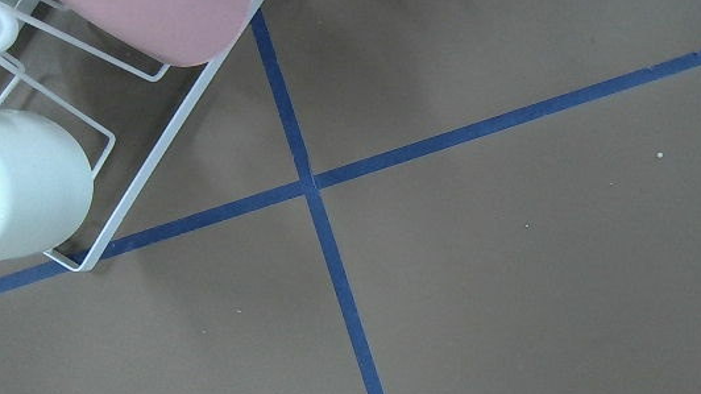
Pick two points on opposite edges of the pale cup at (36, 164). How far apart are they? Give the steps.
Physical span ~ 7.0 cm
Opposite edges: (36, 113), (36, 253)
Apparent span = 253 - 113 = 140 px
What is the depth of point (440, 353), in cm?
38.9
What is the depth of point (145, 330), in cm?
39.2
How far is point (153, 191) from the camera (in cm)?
39.7
